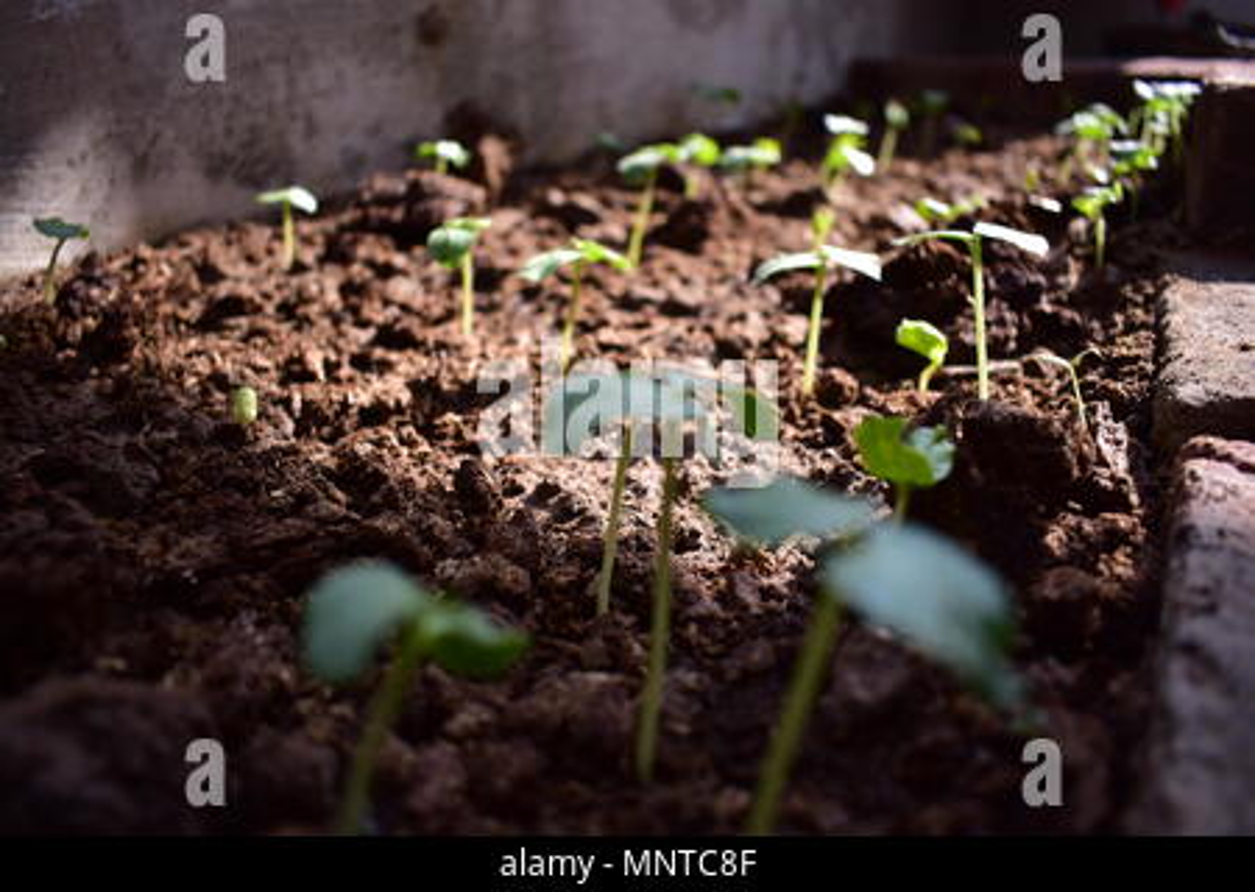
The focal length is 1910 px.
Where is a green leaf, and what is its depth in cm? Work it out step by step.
Position in the image: (932, 603)
Opposite edges: (854, 547), (1022, 684)
Apparent size = sqrt((1022 - 854)**2 + (684 - 547)**2) = 217 px
Actual size ~ 2.6 cm
Depth = focal length * actual size / apparent size = 1910 * 2.6 / 217 = 22.9 cm
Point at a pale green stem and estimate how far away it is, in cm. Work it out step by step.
Position in the image: (656, 628)
Opposite edges: (645, 781), (673, 458)
Apparent size = sqrt((673 - 645)**2 + (781 - 458)**2) = 324 px
Actual size ~ 4.9 cm
Depth = focal length * actual size / apparent size = 1910 * 4.9 / 324 = 28.9 cm
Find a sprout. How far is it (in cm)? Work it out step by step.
Position in the image: (631, 416)
Opposite edges: (645, 779), (648, 374)
Apparent size = sqrt((648 - 645)**2 + (779 - 374)**2) = 405 px
Actual size ~ 6.0 cm
Depth = focal length * actual size / apparent size = 1910 * 6.0 / 405 = 28.3 cm
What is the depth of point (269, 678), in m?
0.296
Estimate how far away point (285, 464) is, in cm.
36.2
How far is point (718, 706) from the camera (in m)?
0.301
